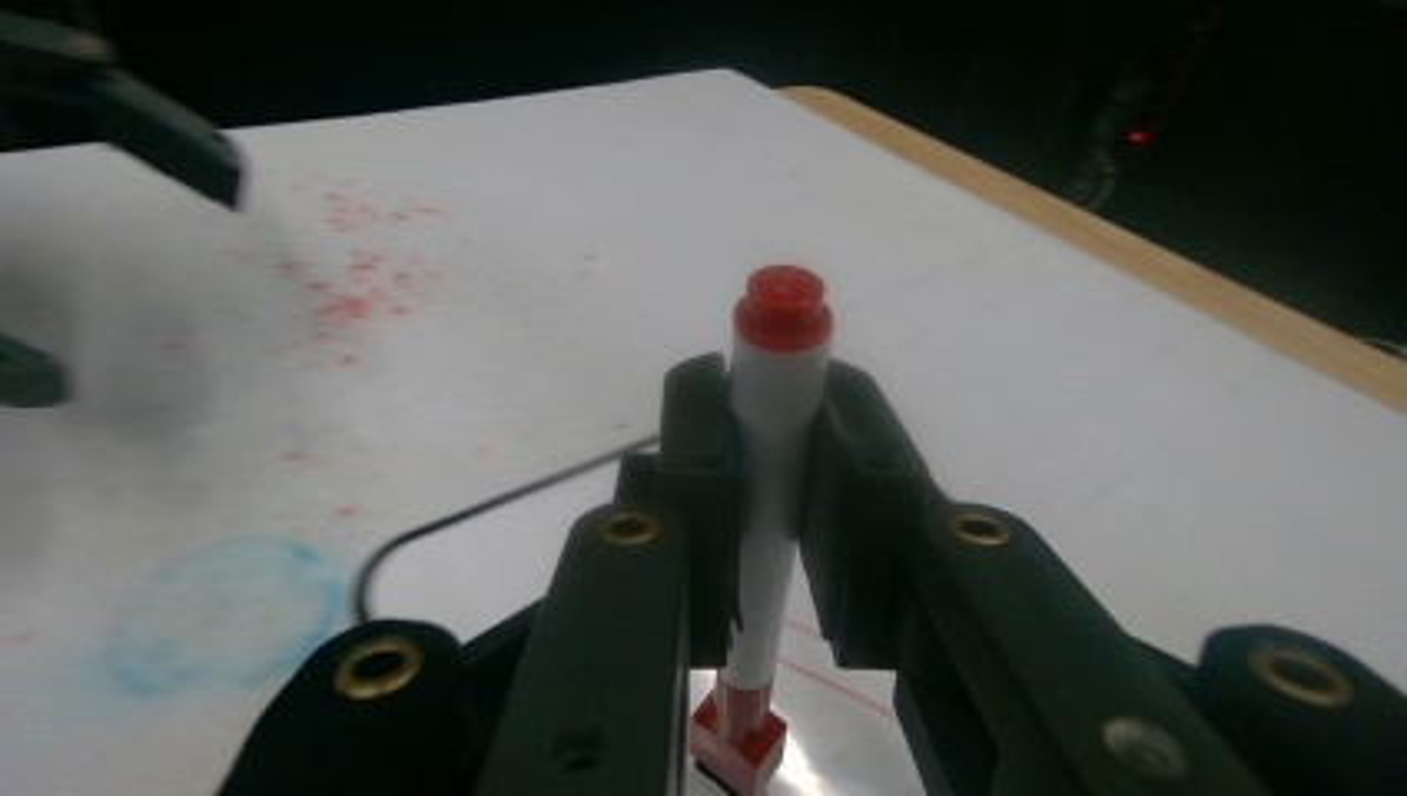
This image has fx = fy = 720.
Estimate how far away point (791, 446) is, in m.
0.089
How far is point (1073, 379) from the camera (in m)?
0.283
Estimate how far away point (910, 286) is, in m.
0.323
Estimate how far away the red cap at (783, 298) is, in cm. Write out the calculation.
True span ≈ 1.0 cm
Edge pixels: (783, 266), (783, 349)
Span in pixels = 349 − 266 = 83 px
Distance from the camera = focal length × true span ÷ span in pixels = 720 × 1.0 ÷ 83 = 8.7 cm
